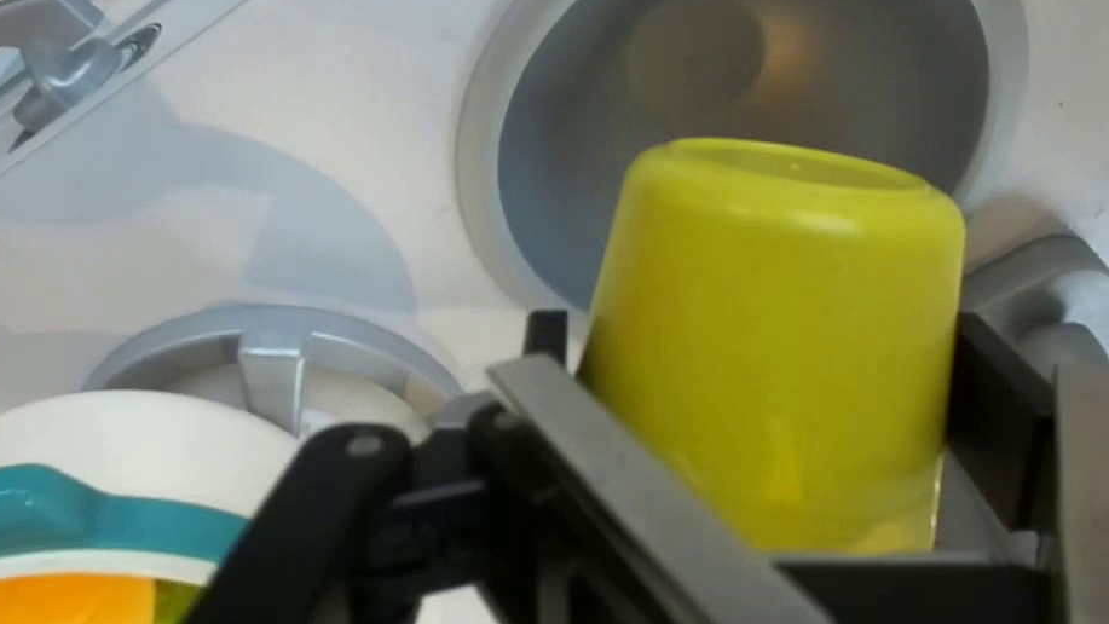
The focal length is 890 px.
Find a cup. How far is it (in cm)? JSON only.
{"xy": [779, 325], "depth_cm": 11.9}
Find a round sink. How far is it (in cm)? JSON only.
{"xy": [866, 23], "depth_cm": 24.4}
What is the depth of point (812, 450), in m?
0.12
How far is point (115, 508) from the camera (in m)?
0.20
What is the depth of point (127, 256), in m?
0.24
